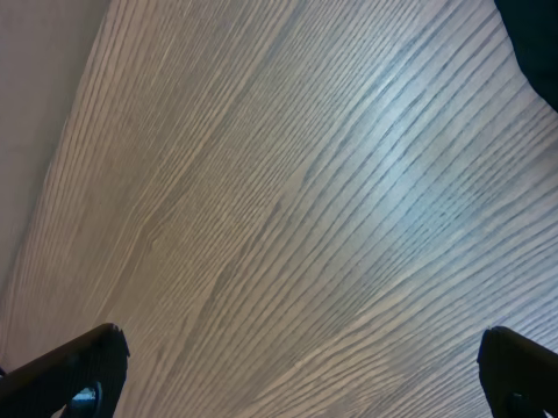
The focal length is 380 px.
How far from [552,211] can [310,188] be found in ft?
0.581

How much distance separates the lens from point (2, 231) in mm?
519

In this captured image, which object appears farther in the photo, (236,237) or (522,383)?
(236,237)

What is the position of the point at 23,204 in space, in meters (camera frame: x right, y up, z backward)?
(-0.335, 0.005, -0.514)

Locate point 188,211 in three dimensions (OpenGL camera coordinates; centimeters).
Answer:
(-9.2, -0.3, -39.3)

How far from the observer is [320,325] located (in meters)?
0.353

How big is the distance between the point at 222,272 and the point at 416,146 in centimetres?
22.8

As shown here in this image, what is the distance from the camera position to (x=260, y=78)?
0.316 metres

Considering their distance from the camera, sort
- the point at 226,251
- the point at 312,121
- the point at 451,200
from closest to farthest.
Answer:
the point at 451,200, the point at 312,121, the point at 226,251

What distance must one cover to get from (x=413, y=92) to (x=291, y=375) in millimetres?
295

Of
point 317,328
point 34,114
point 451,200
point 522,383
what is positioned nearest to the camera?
point 522,383

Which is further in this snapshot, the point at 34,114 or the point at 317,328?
the point at 34,114

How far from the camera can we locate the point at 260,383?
1.344 feet

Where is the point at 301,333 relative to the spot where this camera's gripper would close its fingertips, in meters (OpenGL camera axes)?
(0.017, -0.087, -0.271)

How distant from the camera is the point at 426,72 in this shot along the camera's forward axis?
0.256m

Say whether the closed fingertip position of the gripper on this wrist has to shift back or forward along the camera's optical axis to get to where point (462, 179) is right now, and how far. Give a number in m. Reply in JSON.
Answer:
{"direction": "forward", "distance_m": 0.168}

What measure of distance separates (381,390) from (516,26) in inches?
12.17

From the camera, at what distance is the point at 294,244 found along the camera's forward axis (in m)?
0.343

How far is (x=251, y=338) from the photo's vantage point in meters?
0.398

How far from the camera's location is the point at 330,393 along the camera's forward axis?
0.369m

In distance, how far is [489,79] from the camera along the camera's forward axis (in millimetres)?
239

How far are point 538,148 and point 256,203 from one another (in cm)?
22.6

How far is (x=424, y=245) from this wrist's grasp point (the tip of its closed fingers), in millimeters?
222

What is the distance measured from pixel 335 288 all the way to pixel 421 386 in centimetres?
11.3

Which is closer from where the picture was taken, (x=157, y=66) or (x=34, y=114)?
(x=157, y=66)

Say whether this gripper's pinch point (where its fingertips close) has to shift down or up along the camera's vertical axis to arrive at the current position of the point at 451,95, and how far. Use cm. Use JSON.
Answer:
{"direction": "up", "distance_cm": 11.3}

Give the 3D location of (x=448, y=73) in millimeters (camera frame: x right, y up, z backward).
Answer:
(116, 93, -250)
